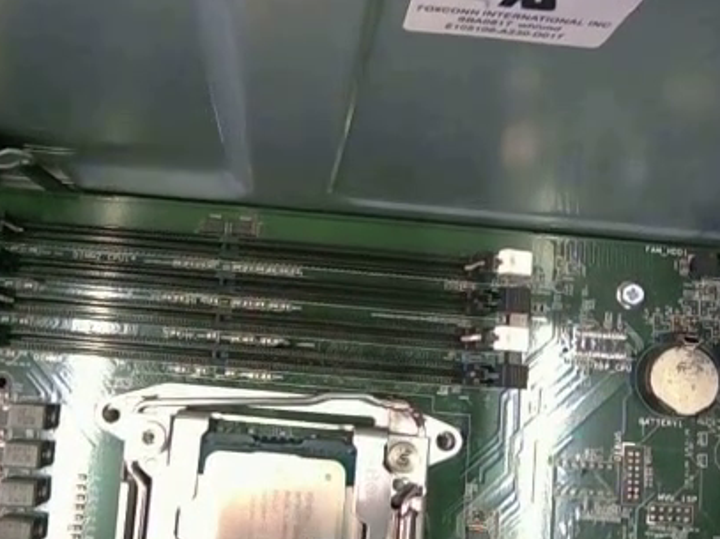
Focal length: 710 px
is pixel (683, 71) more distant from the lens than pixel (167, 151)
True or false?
false

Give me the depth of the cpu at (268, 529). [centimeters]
approximately 18.2 cm

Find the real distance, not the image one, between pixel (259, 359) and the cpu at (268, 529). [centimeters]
approximately 4.6 cm

